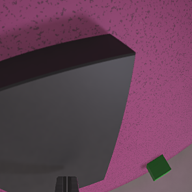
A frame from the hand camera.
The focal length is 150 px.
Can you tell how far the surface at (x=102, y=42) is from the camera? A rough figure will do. roughly 3 in
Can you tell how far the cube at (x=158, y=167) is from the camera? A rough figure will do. roughly 14 in
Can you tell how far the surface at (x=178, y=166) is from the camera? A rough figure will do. roughly 22 in
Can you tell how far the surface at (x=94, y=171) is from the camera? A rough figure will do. roughly 6 in
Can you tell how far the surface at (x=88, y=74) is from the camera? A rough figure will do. roughly 2 in
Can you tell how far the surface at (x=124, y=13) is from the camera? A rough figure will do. roughly 3 in
